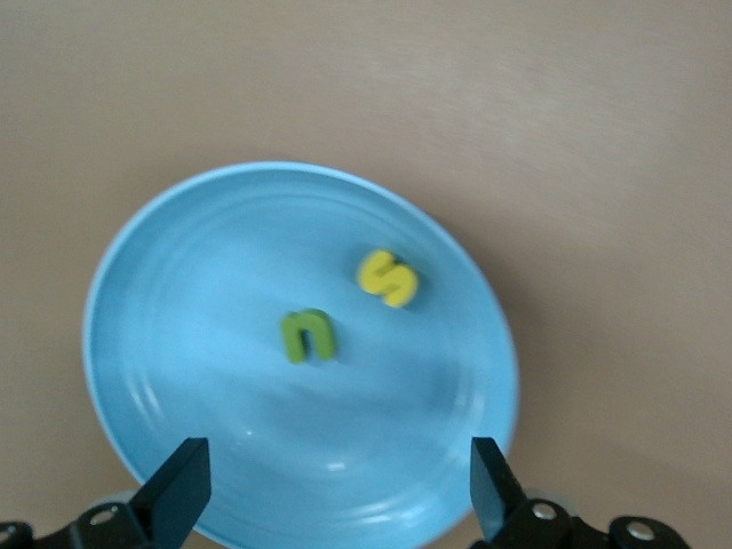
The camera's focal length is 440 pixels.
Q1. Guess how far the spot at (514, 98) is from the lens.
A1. Roughly 0.179m from the viewpoint.

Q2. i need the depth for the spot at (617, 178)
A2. Approximately 0.181m.

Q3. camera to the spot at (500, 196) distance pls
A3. Maybe 0.189m.

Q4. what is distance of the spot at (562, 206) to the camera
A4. 0.187m.

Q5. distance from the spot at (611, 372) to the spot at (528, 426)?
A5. It comes to 0.046m.

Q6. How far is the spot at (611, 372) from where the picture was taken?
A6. 0.203m.

